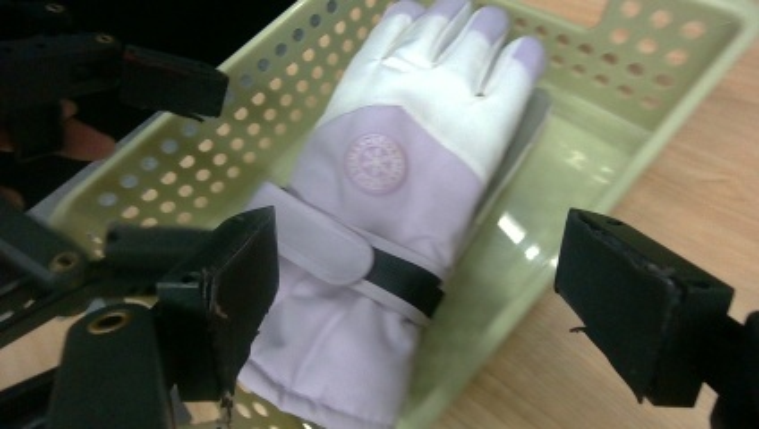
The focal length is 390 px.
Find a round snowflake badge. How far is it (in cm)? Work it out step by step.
Position in the image: (375, 156)
Endpoints: (346, 163), (405, 163)
Size in pixels = 405 - 346 = 59 px
Real size: about 2.8 cm
Depth = focal length * real size / size in pixels = 390 * 2.8 / 59 = 18.5 cm
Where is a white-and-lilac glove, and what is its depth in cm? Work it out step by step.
Position in the image: (403, 149)
Endpoints: (296, 169), (463, 239)
Size in pixels = sqrt((463 - 296)^2 + (239 - 169)^2) = 181 px
Real size: about 9.1 cm
Depth = focal length * real size / size in pixels = 390 * 9.1 / 181 = 19.6 cm
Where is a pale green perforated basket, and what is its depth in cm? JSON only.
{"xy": [636, 67], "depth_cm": 21.0}
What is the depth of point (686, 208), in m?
0.213
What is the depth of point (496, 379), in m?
0.197
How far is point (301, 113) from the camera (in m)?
0.283
